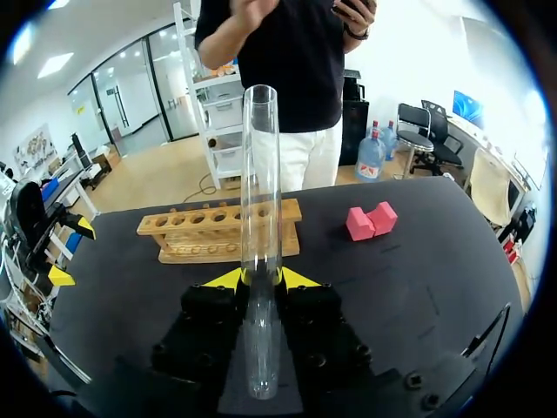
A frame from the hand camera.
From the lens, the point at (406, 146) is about 78.1 inches away.
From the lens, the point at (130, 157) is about 116.8 inches away.
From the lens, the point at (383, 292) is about 8.0 inches away.
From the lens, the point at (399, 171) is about 66.1 inches away.
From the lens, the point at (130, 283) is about 9.5 inches away.
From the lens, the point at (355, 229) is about 10.7 inches away.
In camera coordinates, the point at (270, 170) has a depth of 4.1 inches.
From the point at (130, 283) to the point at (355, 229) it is 16.0 inches.
